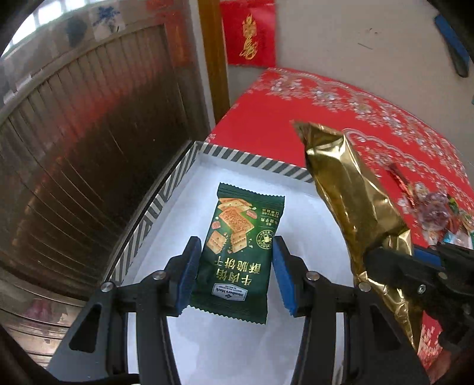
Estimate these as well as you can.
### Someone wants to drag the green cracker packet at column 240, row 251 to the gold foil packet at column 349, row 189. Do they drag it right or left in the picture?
right

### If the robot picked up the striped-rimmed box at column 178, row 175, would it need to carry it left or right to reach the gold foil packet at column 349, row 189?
right

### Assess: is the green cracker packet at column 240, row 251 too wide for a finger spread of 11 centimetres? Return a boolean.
false

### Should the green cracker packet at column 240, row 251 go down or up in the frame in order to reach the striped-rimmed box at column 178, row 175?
up

